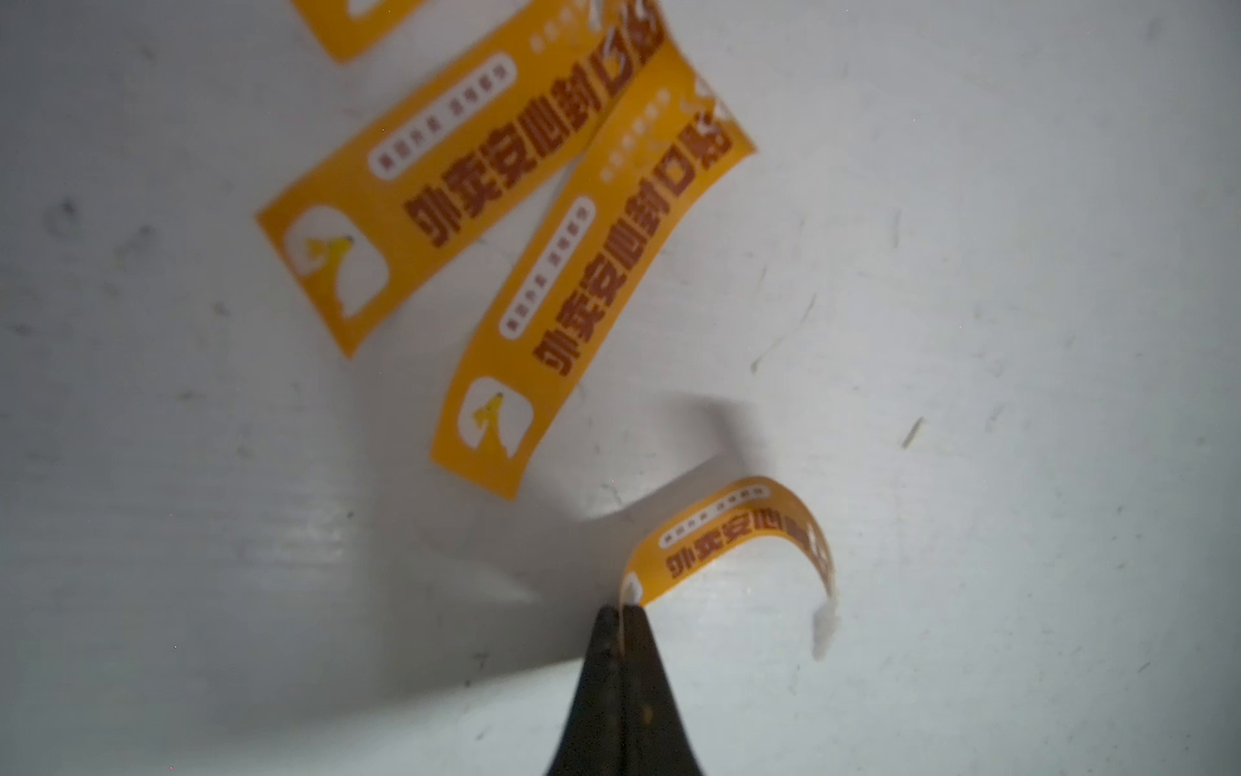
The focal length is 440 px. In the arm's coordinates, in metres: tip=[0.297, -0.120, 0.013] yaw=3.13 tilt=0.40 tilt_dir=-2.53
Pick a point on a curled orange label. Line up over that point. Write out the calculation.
Curled orange label: pixel (739, 531)
Going straight down, the gripper lands at: (616, 622)
Error right in the image ≈ 0.029 m
Error up in the image ≈ 0.017 m
Image right, in the arm's axes = (cos(yaw), sin(yaw)) = (cos(3.13), sin(3.13)) = (-1.000, 0.012)
Image up, in the arm's axes = (-sin(yaw), cos(yaw)) = (-0.012, -1.000)
Move = error right × image right + error up × image up = 0.029 × (-1.000, 0.012) + 0.017 × (-0.012, -1.000) = (-0.029, -0.017) m
Target = tip + move = (0.297, -0.120) + (-0.029, -0.017) = (0.268, -0.137) m
Distance to move = √((-0.029)² + (-0.017)²) = 0.034 m
Lined up before the move (within 0.02 m)? 0.034 ≥ 0.02, so no
